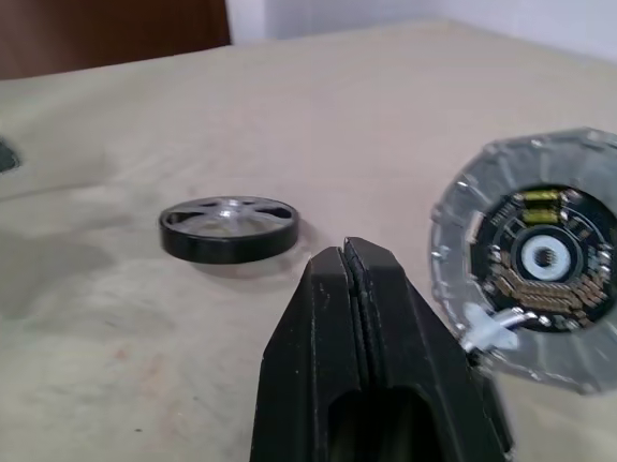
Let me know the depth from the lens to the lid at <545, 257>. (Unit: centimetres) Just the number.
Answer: 14.7
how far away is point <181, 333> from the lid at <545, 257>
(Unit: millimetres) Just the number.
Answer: 173
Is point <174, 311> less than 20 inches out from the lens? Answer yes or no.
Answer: Yes.
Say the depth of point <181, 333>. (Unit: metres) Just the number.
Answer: 0.220
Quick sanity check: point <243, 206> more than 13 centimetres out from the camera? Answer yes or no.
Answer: Yes.
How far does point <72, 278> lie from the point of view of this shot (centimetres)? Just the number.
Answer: 26.3
